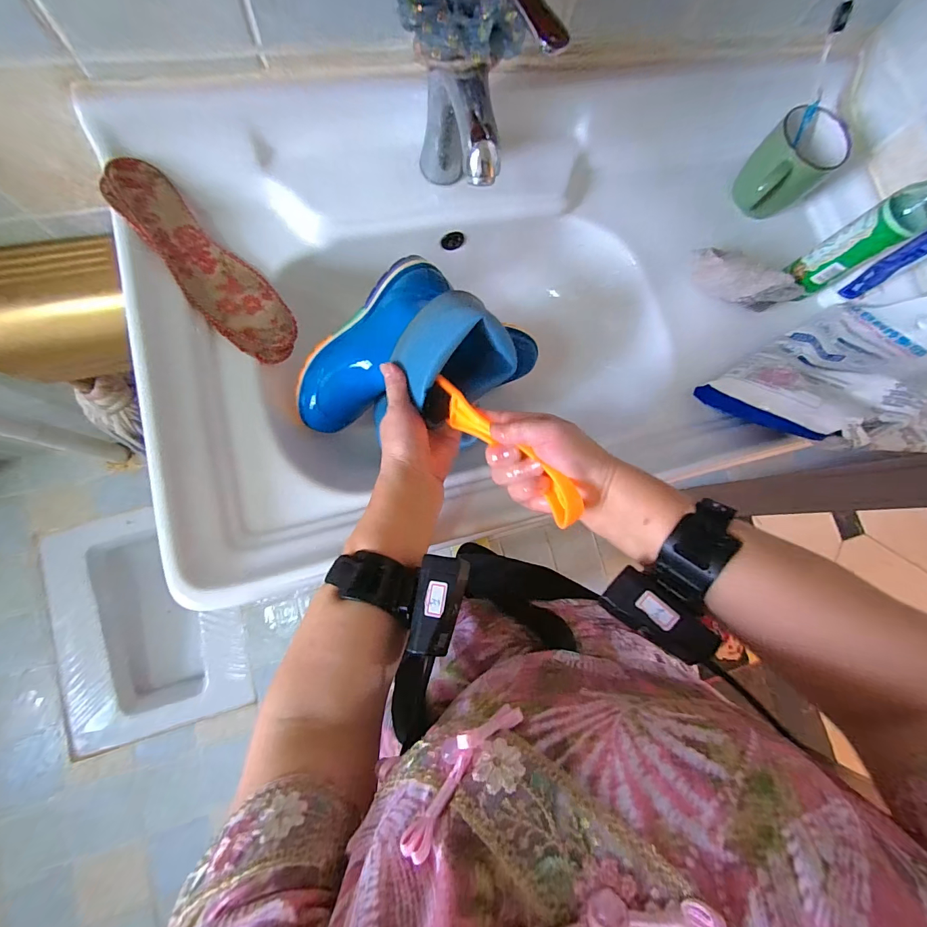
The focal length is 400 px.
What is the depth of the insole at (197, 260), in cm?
40.8
